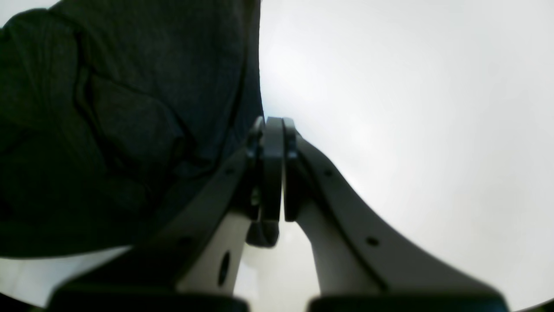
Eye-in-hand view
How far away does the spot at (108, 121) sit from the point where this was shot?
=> Seen from the camera, the spot at (108, 121) lies at a depth of 0.181 metres.
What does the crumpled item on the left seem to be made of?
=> Fabric
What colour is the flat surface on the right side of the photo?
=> White or very light grey
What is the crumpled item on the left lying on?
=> It is lying on a plain white surface.
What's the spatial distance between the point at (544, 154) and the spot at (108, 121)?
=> The point at (544, 154) and the spot at (108, 121) are 0.356 metres apart.
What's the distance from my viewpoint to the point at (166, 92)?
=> The camera is separated from the point at (166, 92) by 0.183 metres.
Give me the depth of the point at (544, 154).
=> Measured from the camera, the point at (544, 154) is 0.196 metres away.
